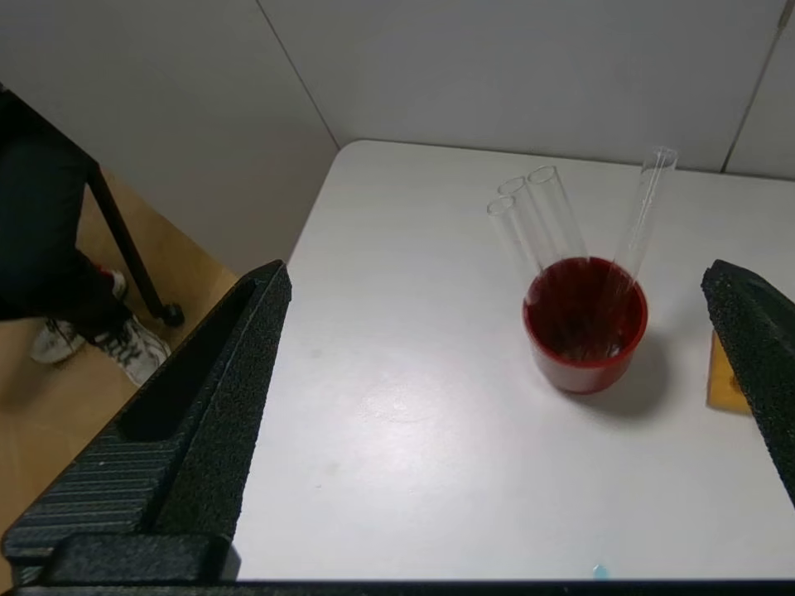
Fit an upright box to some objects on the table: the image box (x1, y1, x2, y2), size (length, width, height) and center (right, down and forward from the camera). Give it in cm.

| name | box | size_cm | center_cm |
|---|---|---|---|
| red cup | [523, 257, 648, 394] | [8.3, 8.1, 9.0] | [13.9, 2.8, 39.1] |

